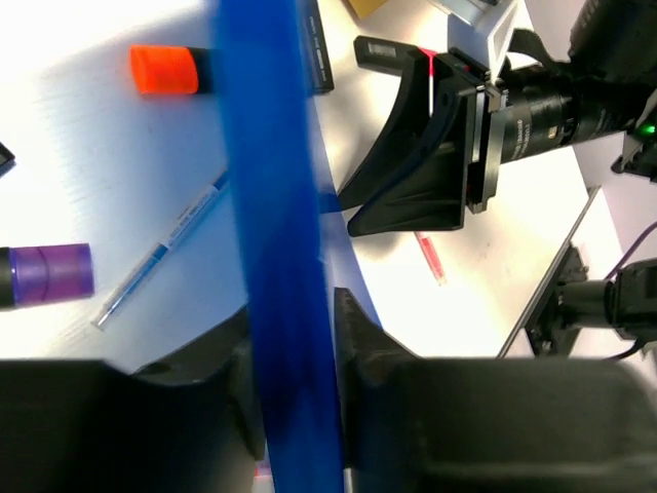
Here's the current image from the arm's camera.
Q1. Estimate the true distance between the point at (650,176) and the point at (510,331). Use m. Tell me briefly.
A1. Looks like 0.253 meters.

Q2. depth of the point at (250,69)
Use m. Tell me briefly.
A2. About 0.072 meters from the camera.

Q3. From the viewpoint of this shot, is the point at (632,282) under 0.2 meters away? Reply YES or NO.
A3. NO

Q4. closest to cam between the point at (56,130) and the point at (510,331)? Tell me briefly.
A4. The point at (56,130), by the look of it.

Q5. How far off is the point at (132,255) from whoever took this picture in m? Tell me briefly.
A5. I'd estimate 0.222 meters.

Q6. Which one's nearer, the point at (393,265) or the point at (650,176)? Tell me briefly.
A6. I'd say the point at (650,176).

